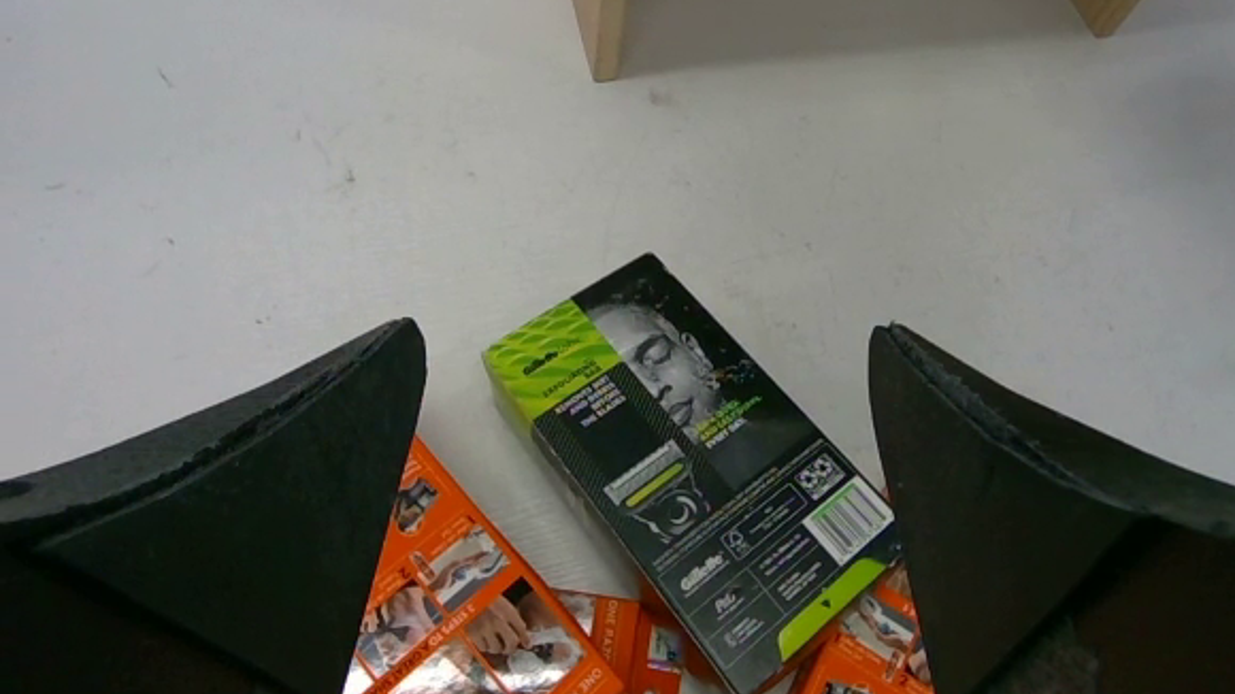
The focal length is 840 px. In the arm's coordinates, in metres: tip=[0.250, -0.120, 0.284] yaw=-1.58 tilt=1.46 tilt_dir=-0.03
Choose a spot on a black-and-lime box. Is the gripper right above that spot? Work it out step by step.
Black-and-lime box: pixel (746, 518)
Going straight down, the gripper lands at: (583, 593)
Offset right in the image: about 0.061 m
Offset up in the image: about 0.023 m
Image right, in the arm's axes = (cos(yaw), sin(yaw)) = (cos(-1.58), sin(-1.58)) = (-0.009, -1.000)
Image up, in the arm's axes = (-sin(yaw), cos(yaw)) = (1.000, -0.009)
Move = offset right * image right + offset up * image up = 0.061 * (-0.009, -1.000) + 0.023 * (1.000, -0.009) = (0.022, -0.061) m
Target = tip + move = (0.250, -0.120) + (0.022, -0.061) = (0.272, -0.181) m
Distance to move = sqrt(0.022^2 + (-0.061)^2) = 0.065 m
Lined up (within 0.02 m)? 0.065 >= 0.02, so no
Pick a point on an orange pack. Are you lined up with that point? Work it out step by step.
Orange pack: pixel (471, 656)
Going straight down, the gripper lands at: (583, 593)
Offset right in the image: about -0.041 m
Offset up in the image: about -0.028 m
Image right, in the arm's axes = (cos(yaw), sin(yaw)) = (cos(-1.58), sin(-1.58)) = (-0.009, -1.000)
Image up, in the arm's axes = (-sin(yaw), cos(yaw)) = (1.000, -0.009)
Move = offset right * image right + offset up * image up = -0.041 * (-0.009, -1.000) + (-0.028) * (1.000, -0.009) = (-0.028, 0.041) m
Target = tip + move = (0.250, -0.120) + (-0.028, 0.041) = (0.222, -0.079) m
Distance to move = sqrt((-0.028)^2 + 0.041^2) = 0.050 m
Lined up (within 0.02 m)? 0.050 >= 0.02, so no
